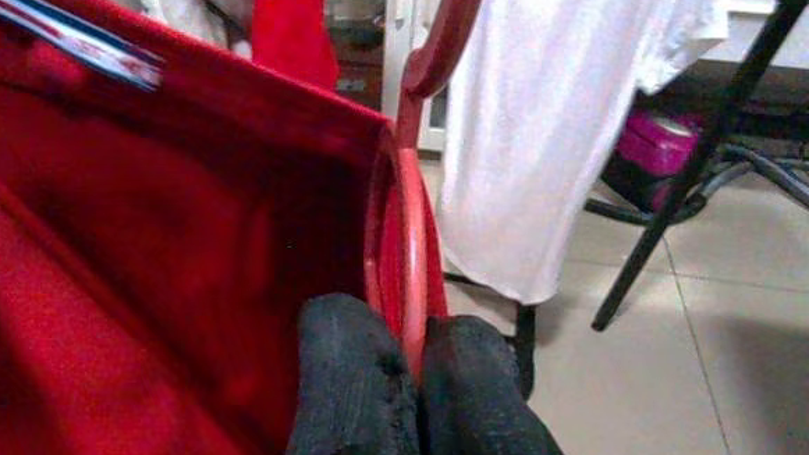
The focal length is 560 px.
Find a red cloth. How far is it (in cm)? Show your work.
Location: (290, 39)
Endpoints: (252, 25), (323, 25)
Apparent span = 323 - 252 = 71 px
Real span ~ 8.2 cm
Depth = focal length * real span / apparent span = 560 * 8.2 / 71 = 64.7 cm
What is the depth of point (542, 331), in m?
1.080
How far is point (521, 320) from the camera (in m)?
1.075
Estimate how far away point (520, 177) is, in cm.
84.9
